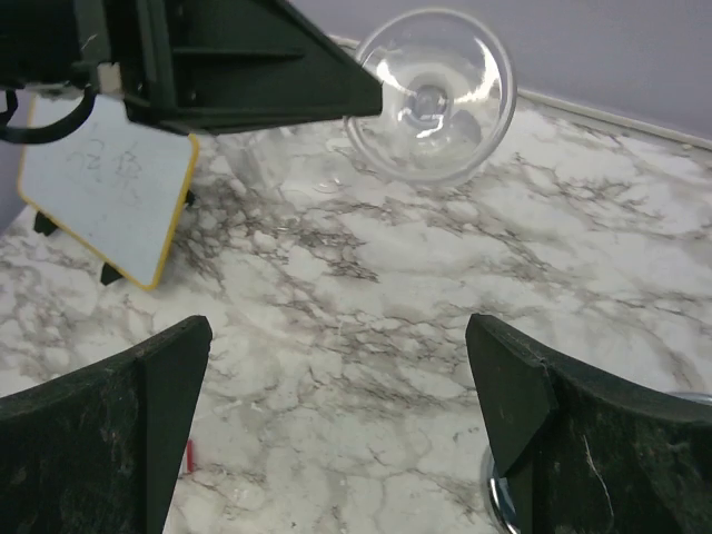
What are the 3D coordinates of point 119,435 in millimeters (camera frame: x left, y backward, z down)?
(50, -90, 35)

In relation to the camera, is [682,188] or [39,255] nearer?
[682,188]

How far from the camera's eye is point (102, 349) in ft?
1.838

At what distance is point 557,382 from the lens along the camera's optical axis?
8.8cm

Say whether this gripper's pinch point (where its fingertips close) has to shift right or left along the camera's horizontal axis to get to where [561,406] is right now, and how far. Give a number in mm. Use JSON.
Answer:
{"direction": "right", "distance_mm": 46}

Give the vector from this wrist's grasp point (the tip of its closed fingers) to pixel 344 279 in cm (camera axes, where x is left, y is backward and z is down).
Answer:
(1.1, -40.8, -0.5)

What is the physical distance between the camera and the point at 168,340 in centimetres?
11.6

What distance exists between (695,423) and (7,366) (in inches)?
28.61

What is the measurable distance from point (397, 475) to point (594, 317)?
0.938 ft

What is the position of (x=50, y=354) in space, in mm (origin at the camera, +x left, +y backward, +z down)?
(403, -567, 112)

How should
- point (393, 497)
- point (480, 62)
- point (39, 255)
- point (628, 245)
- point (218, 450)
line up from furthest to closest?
point (39, 255) → point (628, 245) → point (218, 450) → point (393, 497) → point (480, 62)

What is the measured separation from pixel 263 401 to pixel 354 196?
0.290 metres

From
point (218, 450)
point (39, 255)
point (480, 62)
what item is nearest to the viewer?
point (480, 62)

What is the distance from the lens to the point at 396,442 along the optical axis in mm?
478

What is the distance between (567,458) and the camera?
0.082 metres

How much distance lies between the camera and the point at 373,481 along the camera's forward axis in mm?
466

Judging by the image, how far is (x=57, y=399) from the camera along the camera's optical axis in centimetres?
7.8

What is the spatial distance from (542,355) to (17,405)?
106 millimetres

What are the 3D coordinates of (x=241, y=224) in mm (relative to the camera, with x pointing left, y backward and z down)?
(160, -606, -62)

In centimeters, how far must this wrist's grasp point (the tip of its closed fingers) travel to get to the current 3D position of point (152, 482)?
7.0

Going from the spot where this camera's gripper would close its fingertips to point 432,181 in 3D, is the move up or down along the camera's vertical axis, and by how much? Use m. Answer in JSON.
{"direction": "up", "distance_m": 0.053}

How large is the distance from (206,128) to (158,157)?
0.389 m

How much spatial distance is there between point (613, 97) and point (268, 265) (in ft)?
1.710

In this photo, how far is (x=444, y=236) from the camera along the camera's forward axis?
0.563 m

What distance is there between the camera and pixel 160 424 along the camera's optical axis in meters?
0.110

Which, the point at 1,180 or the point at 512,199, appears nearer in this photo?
the point at 512,199

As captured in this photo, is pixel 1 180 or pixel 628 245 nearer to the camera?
pixel 628 245
